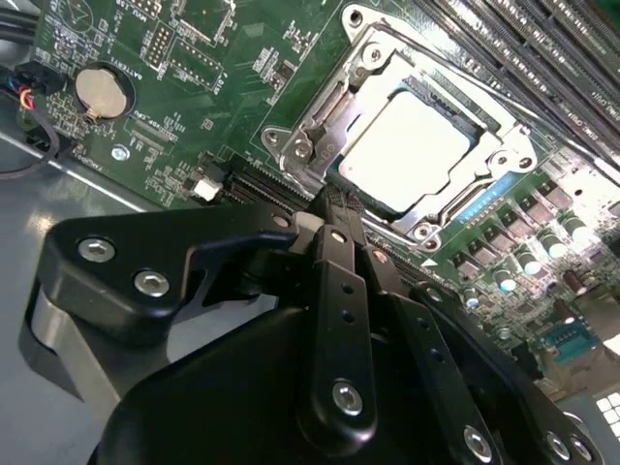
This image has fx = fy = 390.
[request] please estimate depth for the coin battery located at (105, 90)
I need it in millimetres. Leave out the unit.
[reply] 151
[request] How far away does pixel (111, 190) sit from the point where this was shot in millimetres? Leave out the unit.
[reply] 179
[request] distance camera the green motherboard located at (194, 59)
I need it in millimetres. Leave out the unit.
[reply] 147
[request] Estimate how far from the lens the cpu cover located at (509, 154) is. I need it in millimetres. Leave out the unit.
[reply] 156
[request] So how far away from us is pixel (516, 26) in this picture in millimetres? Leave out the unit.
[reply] 133
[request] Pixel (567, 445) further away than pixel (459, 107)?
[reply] no
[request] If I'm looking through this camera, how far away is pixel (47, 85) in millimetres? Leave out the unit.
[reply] 146
